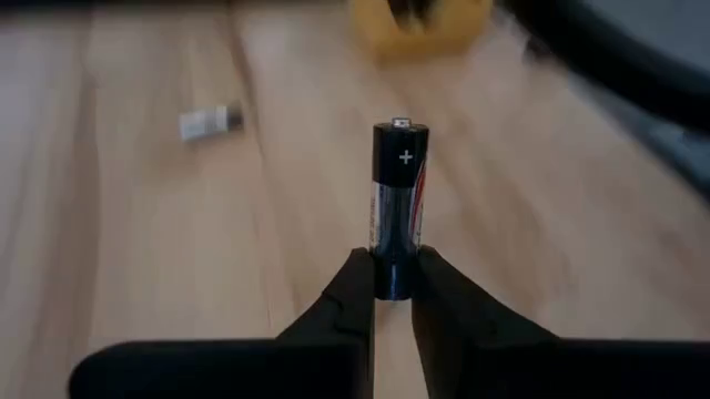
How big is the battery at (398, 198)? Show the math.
True span ≈ 4.8 cm
Edge pixels: (395, 300), (401, 118)
Apparent span = sqrt((401 - 395)^2 + (300 - 118)^2) = 182 px
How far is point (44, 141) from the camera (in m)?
0.272
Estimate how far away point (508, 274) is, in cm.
23.4
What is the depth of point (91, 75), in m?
0.323
